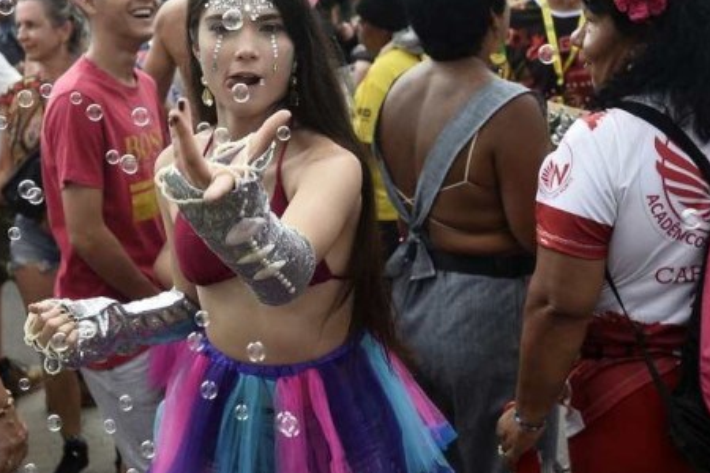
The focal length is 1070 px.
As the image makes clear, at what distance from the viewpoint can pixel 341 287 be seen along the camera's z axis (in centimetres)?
228

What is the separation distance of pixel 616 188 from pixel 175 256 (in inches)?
36.8

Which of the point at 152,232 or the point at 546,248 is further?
the point at 152,232

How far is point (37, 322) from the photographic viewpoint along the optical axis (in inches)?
85.3

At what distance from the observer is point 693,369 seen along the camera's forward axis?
7.20 ft

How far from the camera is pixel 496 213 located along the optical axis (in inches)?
111

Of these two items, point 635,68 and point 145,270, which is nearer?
point 635,68

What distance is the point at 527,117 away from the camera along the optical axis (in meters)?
2.79

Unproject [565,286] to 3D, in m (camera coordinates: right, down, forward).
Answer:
(0.44, 0.10, 2.25)

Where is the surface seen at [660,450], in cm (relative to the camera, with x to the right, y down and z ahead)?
(64, 45, 228)

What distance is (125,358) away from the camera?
3.08 metres

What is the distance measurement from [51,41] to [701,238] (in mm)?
3133

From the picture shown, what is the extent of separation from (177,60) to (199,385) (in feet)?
5.83

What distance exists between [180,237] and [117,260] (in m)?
0.93

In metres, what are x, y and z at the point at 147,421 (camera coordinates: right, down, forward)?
(-0.62, 0.55, 3.19)

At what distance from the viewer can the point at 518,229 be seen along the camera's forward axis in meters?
2.81

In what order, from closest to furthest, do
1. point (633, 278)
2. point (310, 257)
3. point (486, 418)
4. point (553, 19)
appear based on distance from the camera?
point (310, 257) < point (633, 278) < point (486, 418) < point (553, 19)

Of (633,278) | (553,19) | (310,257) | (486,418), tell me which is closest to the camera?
(310,257)

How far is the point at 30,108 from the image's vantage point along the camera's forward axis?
428 centimetres

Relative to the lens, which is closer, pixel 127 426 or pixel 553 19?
pixel 127 426

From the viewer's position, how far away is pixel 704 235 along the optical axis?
2212 mm

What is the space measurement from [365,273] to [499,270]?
0.67 metres

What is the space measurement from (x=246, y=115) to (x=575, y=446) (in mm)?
1038
